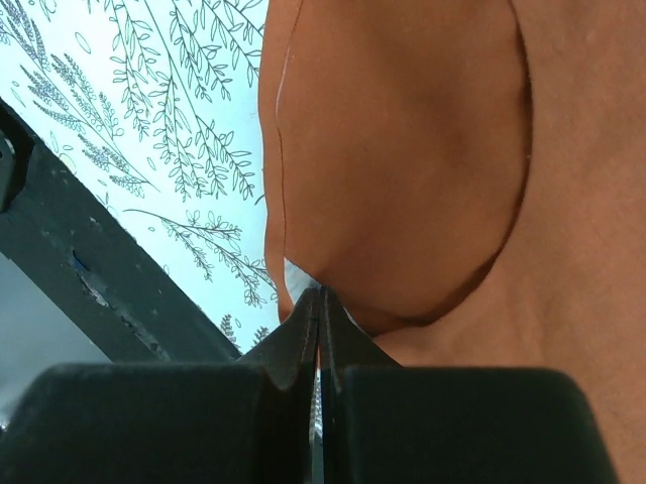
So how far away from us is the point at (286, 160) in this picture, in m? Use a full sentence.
Looking through the camera, the point at (286, 160) is about 0.128 meters away.
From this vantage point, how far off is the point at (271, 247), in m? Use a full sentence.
The range from the camera to the point at (271, 247) is 0.149 meters.
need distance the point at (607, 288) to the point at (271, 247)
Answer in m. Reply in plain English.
Straight-line distance, the point at (607, 288) to the point at (271, 247): 0.107 meters.
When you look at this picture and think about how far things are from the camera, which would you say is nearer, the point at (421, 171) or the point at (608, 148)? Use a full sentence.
Comparing the point at (421, 171) with the point at (608, 148), the nearer to the camera is the point at (608, 148).
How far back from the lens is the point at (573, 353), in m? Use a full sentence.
From the look of it, the point at (573, 353) is 0.121 meters from the camera.
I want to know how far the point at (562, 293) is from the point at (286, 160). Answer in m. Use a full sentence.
A straight line from the point at (562, 293) to the point at (286, 160) would be 0.093 meters long.
